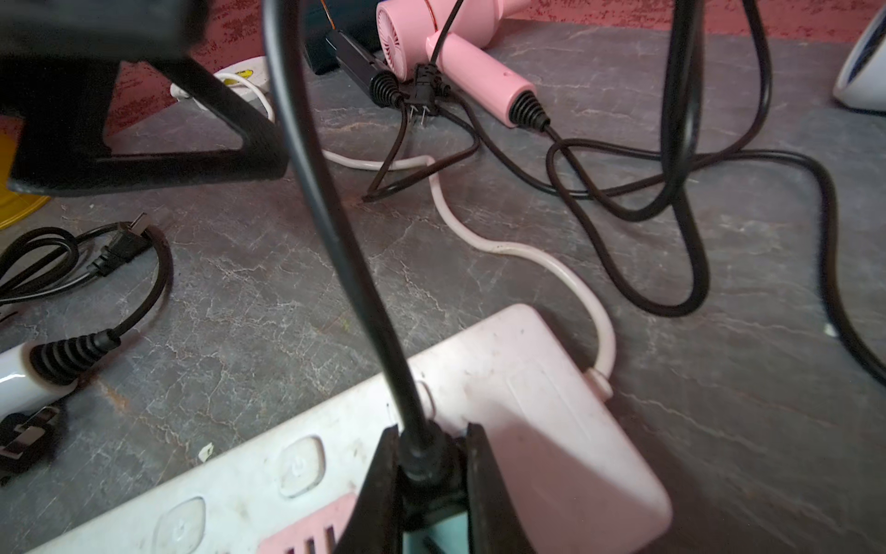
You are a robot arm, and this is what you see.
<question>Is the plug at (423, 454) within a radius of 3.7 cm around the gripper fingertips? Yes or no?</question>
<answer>yes</answer>
